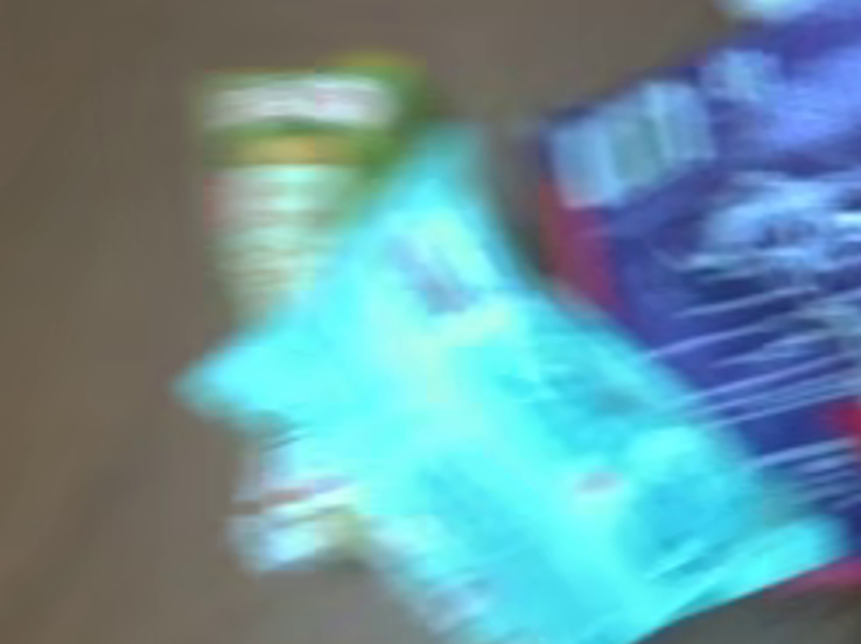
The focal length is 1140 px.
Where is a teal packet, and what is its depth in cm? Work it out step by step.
Location: (575, 512)
Edges: (330, 267), (682, 619)
Size in the image = √((682 - 330)² + (619 - 267)²) = 498 px
True size ≈ 11.4 cm
Distance from the camera = focal length × true size / size in the image = 1140 × 11.4 / 498 = 26.1 cm
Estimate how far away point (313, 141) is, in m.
0.306
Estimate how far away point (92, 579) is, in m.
0.376
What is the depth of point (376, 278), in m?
0.267
